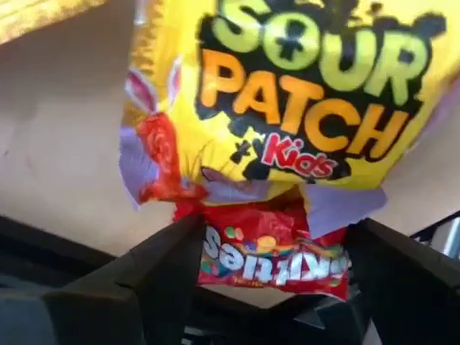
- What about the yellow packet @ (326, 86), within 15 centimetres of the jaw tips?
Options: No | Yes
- Yes
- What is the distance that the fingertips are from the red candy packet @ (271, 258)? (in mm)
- 14 millimetres
